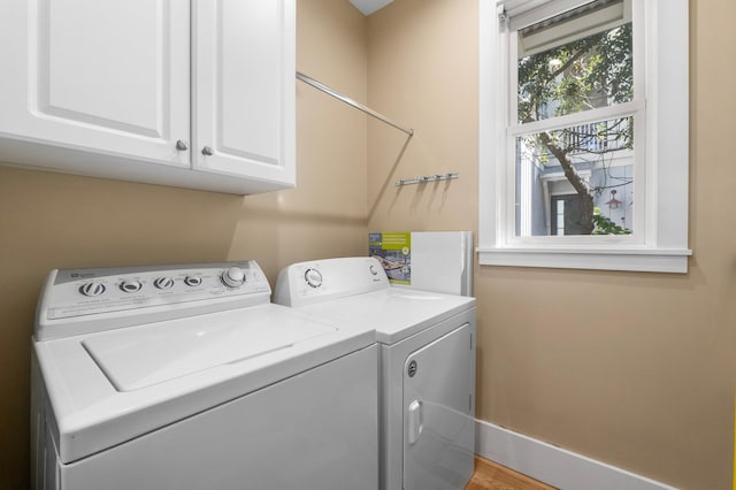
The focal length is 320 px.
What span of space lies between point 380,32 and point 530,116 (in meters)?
1.20

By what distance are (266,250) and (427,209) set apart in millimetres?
970

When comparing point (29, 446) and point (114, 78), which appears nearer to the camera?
point (114, 78)

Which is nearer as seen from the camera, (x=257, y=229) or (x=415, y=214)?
(x=257, y=229)

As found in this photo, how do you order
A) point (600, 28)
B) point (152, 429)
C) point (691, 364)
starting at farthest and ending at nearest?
point (600, 28) → point (691, 364) → point (152, 429)

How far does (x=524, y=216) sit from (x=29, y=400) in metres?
2.14

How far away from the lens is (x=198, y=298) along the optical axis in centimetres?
115

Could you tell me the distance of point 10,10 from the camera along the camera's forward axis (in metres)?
0.69

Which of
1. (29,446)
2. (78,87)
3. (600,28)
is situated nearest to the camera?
(78,87)

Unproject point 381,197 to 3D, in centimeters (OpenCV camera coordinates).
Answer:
(9, -33, 218)

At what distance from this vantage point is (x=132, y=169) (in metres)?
1.01

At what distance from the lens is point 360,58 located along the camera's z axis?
87.0 inches

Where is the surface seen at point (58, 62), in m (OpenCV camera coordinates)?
(-0.73, -0.43, 0.75)

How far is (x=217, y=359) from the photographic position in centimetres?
73

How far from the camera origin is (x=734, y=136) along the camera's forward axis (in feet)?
3.84

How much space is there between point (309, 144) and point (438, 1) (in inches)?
45.1

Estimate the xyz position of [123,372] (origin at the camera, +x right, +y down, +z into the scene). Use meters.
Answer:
(-0.50, 0.26, 0.66)

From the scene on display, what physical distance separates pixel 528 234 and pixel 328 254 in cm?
114

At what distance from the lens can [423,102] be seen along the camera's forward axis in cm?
197

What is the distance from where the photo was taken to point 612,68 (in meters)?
1.51

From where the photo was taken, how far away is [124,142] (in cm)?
86

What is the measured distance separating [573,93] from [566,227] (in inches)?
26.4

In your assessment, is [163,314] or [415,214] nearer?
[163,314]
